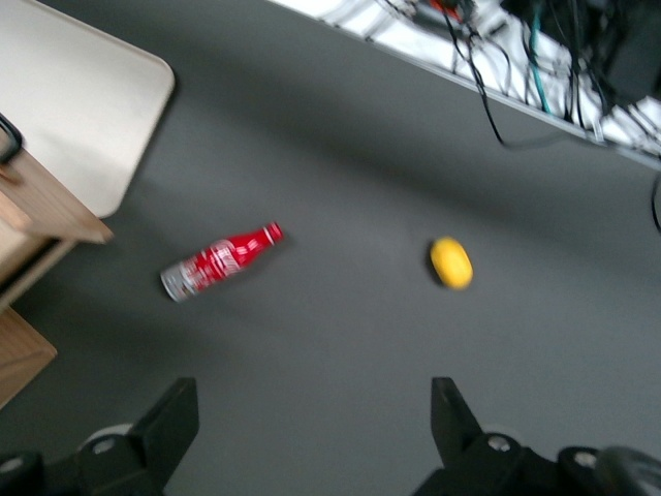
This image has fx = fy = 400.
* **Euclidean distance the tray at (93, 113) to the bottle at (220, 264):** 32 centimetres
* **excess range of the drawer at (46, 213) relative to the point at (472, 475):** 30 centimetres
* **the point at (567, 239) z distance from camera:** 69 centimetres
